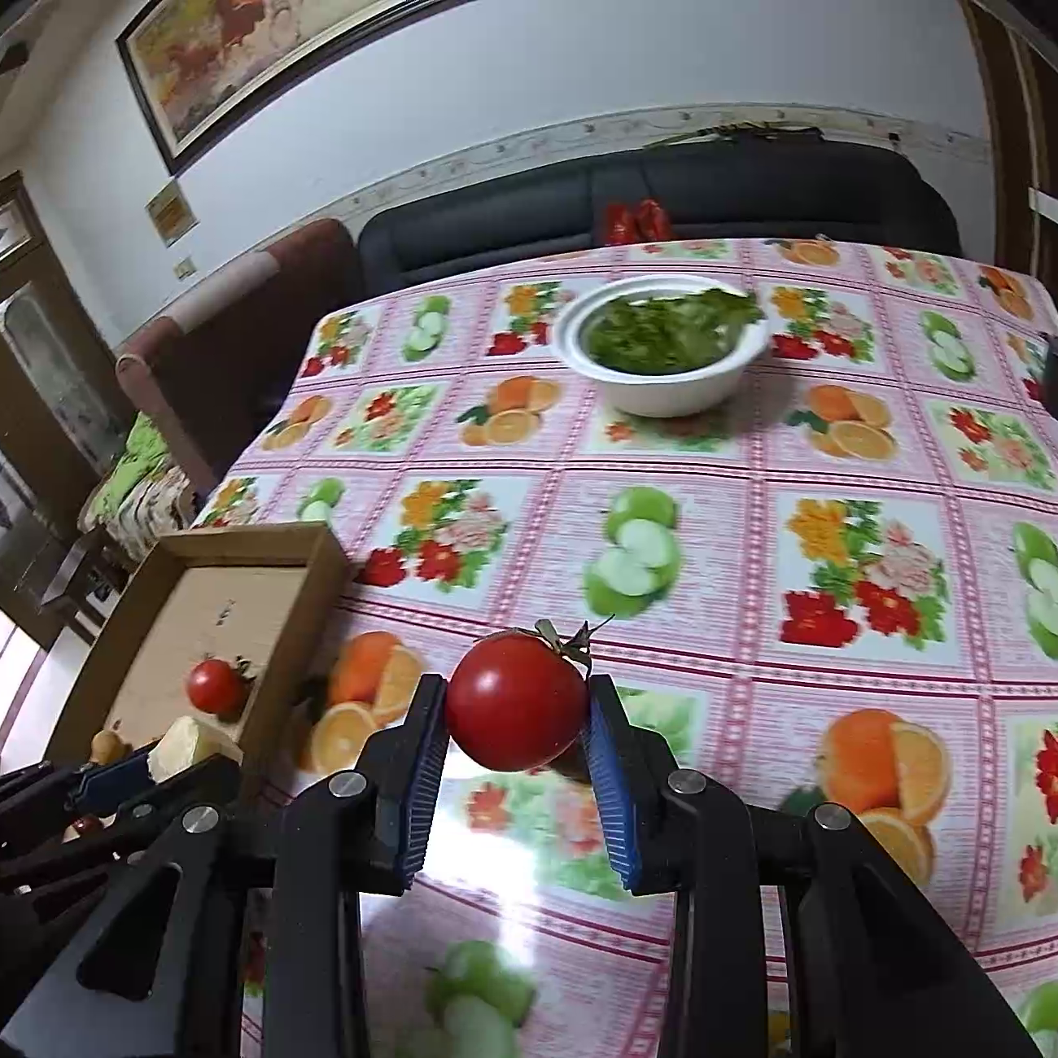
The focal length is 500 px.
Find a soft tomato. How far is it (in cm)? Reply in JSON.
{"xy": [516, 702], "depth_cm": 10.5}
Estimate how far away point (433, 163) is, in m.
1.29
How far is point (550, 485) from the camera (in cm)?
30.5
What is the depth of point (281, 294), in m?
1.31
